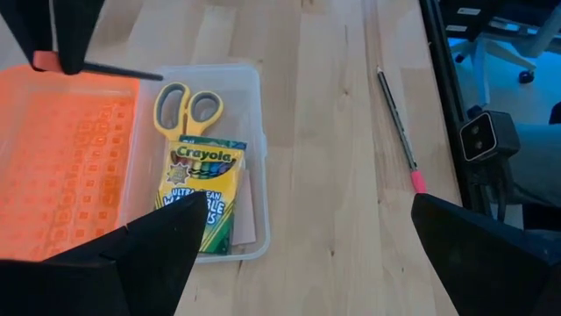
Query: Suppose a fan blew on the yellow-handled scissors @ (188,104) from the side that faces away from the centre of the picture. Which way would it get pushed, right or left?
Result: right
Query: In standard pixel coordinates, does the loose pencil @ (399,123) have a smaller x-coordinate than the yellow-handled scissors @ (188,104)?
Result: no
